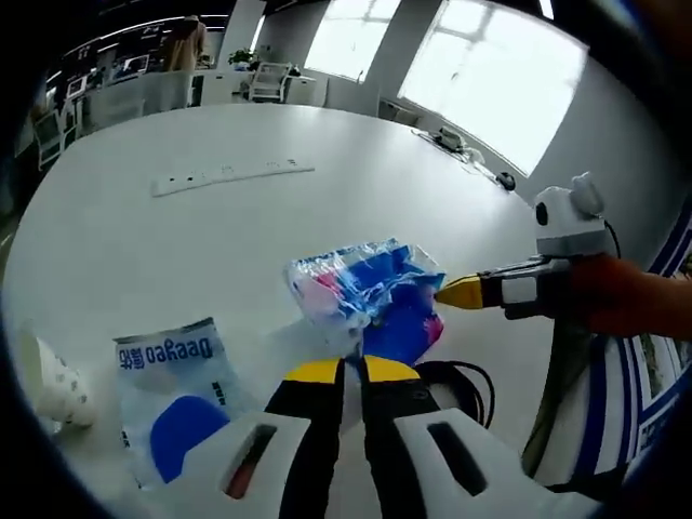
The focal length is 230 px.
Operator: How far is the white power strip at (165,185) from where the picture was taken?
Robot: approx. 24.8cm
